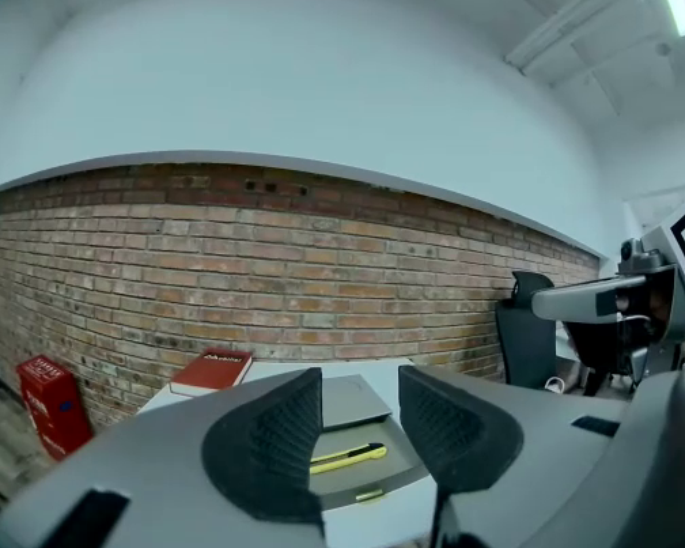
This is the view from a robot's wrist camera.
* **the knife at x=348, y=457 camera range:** 29.3cm.
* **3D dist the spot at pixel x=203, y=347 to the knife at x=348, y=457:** 60.8cm.
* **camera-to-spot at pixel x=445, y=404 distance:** 6.1cm.
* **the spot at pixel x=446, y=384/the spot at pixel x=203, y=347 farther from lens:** The spot at pixel x=203, y=347.
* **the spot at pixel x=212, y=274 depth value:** 64.3cm.
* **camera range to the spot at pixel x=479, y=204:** 73.8cm.
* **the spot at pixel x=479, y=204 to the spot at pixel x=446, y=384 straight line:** 92.3cm.
